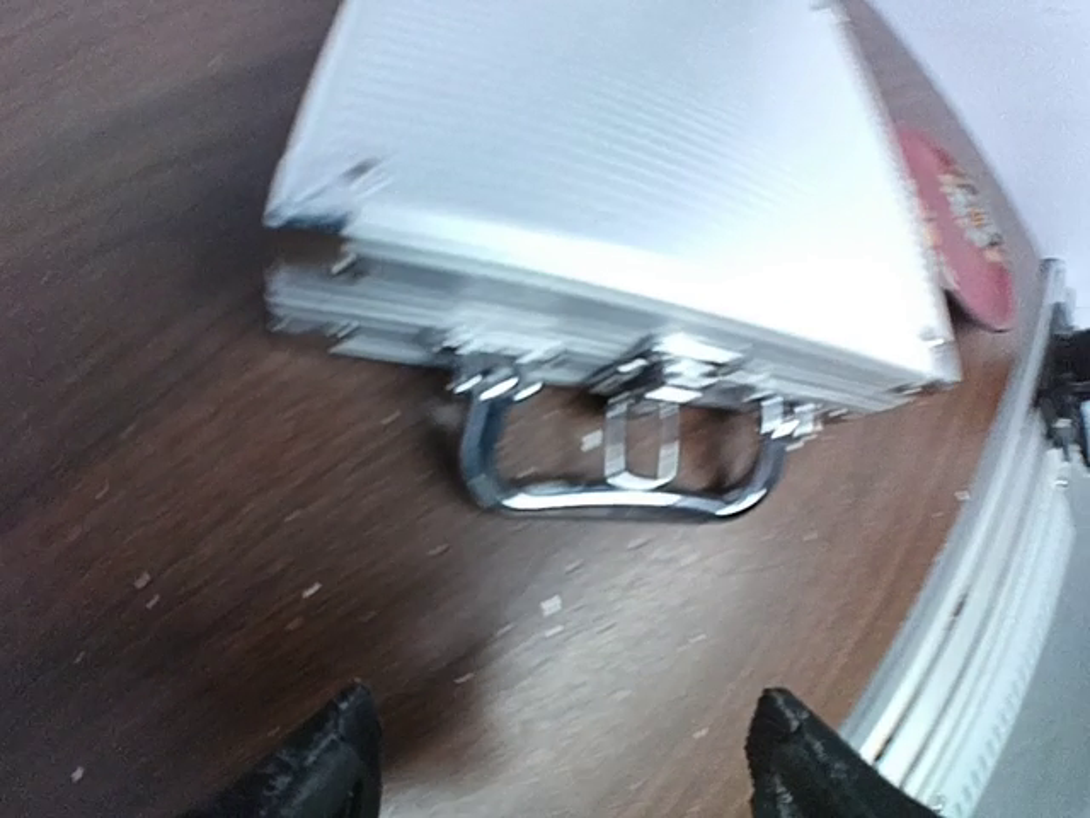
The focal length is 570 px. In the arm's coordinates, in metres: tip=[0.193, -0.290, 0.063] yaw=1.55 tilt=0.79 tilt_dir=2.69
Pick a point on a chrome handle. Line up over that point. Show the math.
Chrome handle: at (613, 486)
Where the gripper would land: (482, 675)
Offset right in the image ≈ 0.036 m
Offset up in the image ≈ 0.054 m
Image right, in the arm's axes = (cos(yaw), sin(yaw)) = (cos(1.55), sin(1.55)) = (0.021, 1.000)
Image up, in the arm's axes = (-sin(yaw), cos(yaw)) = (-1.000, 0.021)
Move = offset right · image right + offset up · image up = 0.036 · (0.021, 1.000) + 0.054 · (-1.000, 0.021) = (-0.053, 0.037) m
Goal = tip + move = (0.193, -0.290) + (-0.053, 0.037) = (0.140, -0.253) m
Length of the move = √((-0.053)² + 0.037²) = 0.065 m
Lined up before moving (within 0.02 m)? 0.065 ≥ 0.02, so no
